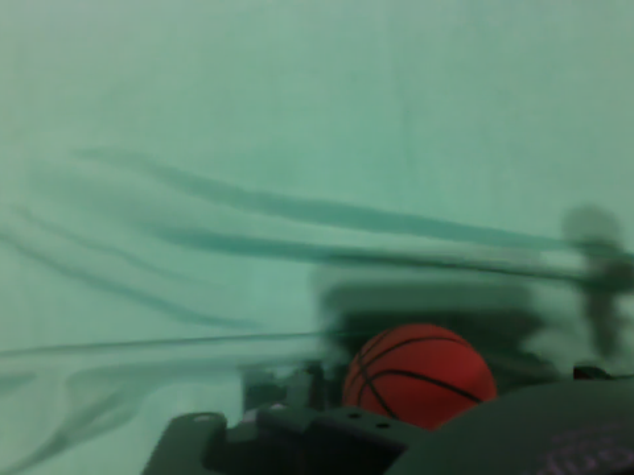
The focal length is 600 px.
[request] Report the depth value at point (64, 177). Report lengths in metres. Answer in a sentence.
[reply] The camera is 0.265 m from point (64, 177).
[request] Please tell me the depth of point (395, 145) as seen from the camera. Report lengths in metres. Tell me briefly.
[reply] Maybe 0.271 m.
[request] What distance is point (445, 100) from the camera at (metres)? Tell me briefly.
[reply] About 0.273 m.
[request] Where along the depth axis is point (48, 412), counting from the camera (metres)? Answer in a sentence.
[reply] I'd say 0.252 m.
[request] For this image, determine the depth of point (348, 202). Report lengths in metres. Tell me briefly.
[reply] 0.269 m or so.
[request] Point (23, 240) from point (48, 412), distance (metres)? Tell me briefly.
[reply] 0.073 m
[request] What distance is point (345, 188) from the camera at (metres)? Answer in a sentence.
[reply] It's roughly 0.269 m from the lens.
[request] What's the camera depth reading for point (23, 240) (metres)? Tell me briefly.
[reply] 0.263 m or so.
